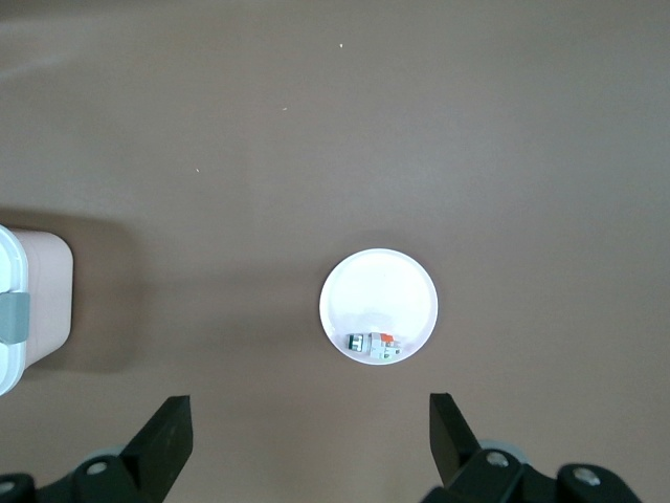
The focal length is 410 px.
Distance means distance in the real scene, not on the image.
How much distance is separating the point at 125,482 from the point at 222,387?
0.610 metres

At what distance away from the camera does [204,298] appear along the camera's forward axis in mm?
656

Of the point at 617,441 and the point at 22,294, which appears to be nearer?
the point at 22,294

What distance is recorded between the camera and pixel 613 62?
609 mm

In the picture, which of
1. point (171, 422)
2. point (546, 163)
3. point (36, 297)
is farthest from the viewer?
point (546, 163)

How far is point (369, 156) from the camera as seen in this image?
2.067 ft

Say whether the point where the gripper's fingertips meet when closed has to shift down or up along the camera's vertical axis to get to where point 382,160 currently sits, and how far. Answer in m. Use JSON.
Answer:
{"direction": "up", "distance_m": 0.203}

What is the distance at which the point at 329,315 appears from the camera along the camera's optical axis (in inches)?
25.40

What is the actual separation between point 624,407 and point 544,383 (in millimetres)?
137

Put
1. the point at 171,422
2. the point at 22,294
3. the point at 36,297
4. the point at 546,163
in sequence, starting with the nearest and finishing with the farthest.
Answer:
the point at 171,422 < the point at 22,294 < the point at 36,297 < the point at 546,163

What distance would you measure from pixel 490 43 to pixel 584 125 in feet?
0.629

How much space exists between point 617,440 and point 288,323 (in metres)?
0.575

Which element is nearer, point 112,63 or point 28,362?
point 28,362

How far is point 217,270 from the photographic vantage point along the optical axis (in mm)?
652

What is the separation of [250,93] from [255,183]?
13.9cm

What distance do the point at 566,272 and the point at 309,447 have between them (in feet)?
1.661

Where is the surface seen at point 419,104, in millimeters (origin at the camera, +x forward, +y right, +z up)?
(621, 126, 229)

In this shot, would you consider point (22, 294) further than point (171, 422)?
Yes

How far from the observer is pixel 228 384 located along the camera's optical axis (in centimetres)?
66.7

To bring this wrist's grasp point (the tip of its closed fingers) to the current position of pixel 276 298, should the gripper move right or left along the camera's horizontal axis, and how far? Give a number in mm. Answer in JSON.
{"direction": "left", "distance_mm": 86}

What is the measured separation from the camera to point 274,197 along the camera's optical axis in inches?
25.18

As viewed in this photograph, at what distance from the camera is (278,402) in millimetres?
668

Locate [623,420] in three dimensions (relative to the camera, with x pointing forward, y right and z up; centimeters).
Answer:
(65.8, 47.0, -27.5)

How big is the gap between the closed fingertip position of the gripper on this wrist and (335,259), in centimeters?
48.5

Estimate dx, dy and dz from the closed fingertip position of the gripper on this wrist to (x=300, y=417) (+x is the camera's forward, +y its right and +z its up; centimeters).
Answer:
(50.5, -4.9, -21.2)

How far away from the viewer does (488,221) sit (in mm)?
634

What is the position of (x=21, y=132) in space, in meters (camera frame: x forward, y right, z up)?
(0.639, -0.503, 0.192)
